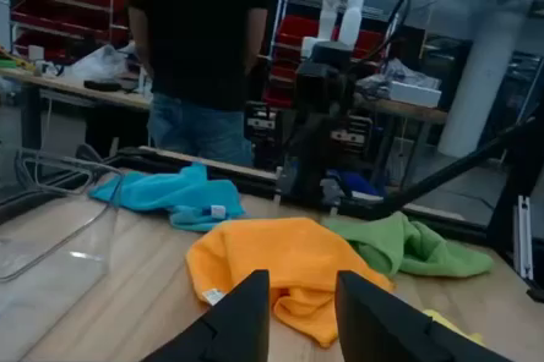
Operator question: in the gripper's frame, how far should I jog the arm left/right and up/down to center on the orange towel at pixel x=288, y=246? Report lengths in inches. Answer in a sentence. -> You'd move 0.2 inches to the right and 4.7 inches down.
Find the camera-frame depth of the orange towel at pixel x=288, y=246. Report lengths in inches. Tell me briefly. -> Around 17.5 inches.
